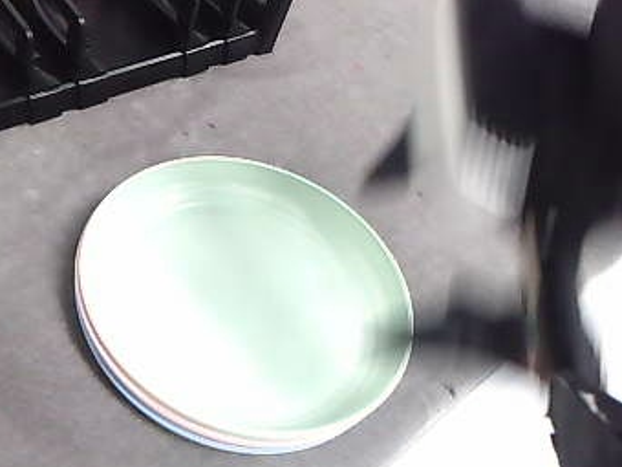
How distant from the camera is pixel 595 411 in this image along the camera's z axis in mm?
109

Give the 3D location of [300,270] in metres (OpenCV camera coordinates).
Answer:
(-0.007, 0.024, 0.550)

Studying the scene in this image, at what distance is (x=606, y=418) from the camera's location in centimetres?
10.7

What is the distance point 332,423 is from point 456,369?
12.2 centimetres

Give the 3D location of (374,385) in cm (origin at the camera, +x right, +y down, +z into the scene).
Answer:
(3.7, 9.0, 50.0)

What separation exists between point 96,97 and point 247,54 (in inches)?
5.57

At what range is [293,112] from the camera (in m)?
0.640

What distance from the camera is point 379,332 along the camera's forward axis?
536mm

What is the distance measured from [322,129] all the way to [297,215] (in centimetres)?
9.7

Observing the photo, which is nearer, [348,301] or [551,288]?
[551,288]

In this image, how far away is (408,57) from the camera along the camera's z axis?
2.388 feet

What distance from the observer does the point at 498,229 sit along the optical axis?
25.22 inches

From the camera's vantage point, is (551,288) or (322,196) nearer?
(551,288)

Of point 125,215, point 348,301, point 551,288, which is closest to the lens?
point 551,288

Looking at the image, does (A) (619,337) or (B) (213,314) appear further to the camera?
(A) (619,337)

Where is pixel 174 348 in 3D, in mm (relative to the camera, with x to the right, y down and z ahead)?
(-79, 67, 481)

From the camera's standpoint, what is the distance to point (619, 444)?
0.103 metres

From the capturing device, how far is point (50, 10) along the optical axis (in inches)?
22.36

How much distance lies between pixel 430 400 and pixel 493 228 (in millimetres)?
167

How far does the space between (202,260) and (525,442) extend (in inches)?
9.21

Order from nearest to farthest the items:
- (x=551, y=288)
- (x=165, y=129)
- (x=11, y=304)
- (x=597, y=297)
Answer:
(x=551, y=288) < (x=11, y=304) < (x=165, y=129) < (x=597, y=297)

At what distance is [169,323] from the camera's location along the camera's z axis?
19.31 inches

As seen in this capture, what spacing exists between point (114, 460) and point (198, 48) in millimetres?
313
